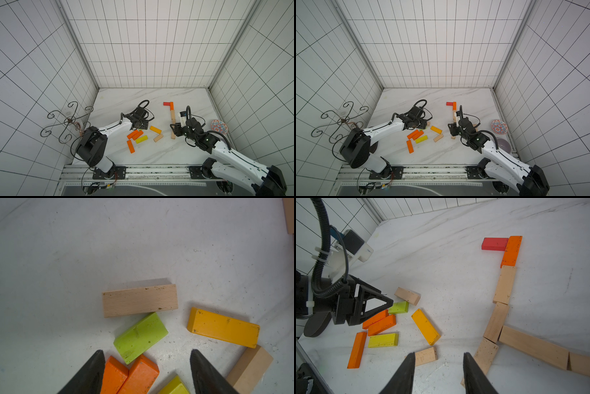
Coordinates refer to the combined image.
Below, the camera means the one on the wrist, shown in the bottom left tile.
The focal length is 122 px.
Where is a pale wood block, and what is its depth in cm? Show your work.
Position in the image: (139, 300)
Endpoints: (103, 304), (176, 296)
Size in pixels = √((176 - 103)² + (304 - 296)²) = 73 px
Actual size ≈ 8.8 cm
Depth = focal length × actual size / size in pixels = 122 × 8.8 / 73 = 14.7 cm
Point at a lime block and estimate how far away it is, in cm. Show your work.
Position in the image: (140, 337)
Endpoints: (119, 353), (162, 322)
Size in pixels = √((162 - 119)² + (353 - 322)²) = 53 px
Actual size ≈ 6.0 cm
Depth = focal length × actual size / size in pixels = 122 × 6.0 / 53 = 13.8 cm
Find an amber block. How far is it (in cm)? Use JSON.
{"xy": [223, 327], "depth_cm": 15.4}
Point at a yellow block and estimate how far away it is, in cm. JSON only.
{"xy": [175, 386], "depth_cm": 15.0}
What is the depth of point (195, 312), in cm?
15.3
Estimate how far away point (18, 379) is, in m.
0.143
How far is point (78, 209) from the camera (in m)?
0.149
